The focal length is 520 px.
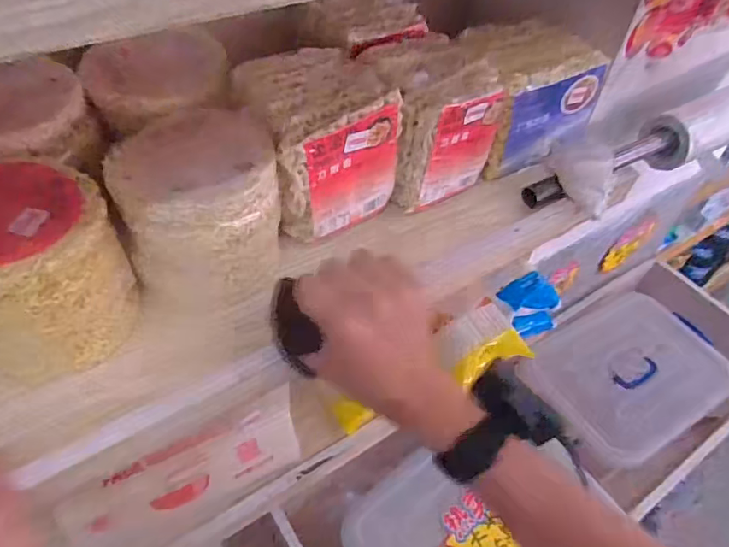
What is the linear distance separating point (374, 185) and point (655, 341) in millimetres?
753

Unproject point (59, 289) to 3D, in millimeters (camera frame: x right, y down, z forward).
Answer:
(-190, 10, 329)

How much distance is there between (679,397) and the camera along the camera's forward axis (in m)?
0.92

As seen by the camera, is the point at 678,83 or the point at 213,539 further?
the point at 678,83

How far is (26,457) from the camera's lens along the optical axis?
34.0 cm

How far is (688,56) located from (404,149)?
1.373 feet

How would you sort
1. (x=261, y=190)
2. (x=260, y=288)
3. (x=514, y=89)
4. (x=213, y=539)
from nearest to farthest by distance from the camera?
(x=261, y=190) < (x=260, y=288) < (x=514, y=89) < (x=213, y=539)

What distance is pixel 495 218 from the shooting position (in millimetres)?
517

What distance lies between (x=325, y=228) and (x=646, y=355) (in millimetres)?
757

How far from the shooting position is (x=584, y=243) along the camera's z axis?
0.90 m

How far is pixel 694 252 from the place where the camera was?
1.57 m

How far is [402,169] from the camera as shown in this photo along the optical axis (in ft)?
1.60

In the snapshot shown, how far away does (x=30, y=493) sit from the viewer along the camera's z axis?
0.31 metres

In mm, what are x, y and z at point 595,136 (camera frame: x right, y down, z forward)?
(273, -162, 619)

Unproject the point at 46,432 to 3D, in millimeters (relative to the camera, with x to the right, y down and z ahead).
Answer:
(-215, 107, 357)

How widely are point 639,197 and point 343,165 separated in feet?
2.21

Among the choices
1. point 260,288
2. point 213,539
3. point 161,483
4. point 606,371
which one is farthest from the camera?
point 606,371

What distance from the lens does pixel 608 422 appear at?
0.88m

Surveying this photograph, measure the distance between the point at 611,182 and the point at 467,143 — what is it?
0.515 feet

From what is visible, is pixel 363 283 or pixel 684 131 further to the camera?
pixel 684 131

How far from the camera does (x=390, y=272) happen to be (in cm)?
39.3

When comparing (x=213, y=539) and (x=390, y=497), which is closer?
(x=213, y=539)

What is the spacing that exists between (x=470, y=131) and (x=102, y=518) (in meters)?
0.51
